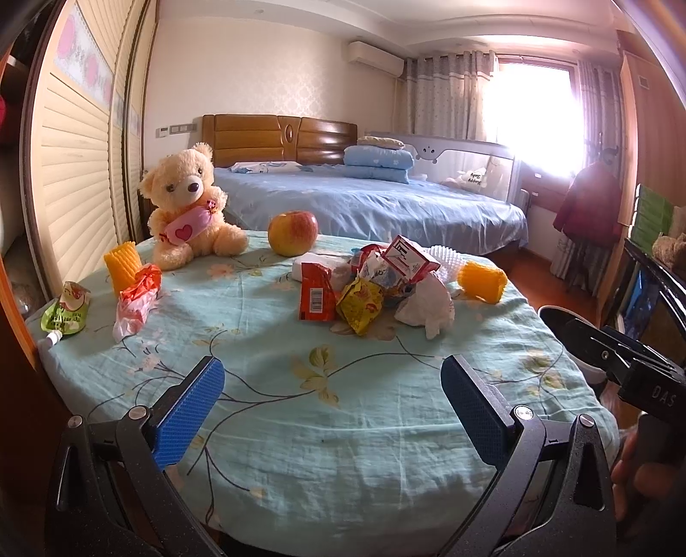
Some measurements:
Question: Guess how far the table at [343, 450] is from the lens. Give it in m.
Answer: 0.17 m.

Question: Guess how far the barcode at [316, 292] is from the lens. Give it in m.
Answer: 0.31 m.

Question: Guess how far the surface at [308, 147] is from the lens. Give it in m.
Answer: 2.49 m.

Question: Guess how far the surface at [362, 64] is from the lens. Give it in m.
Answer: 2.43 m.

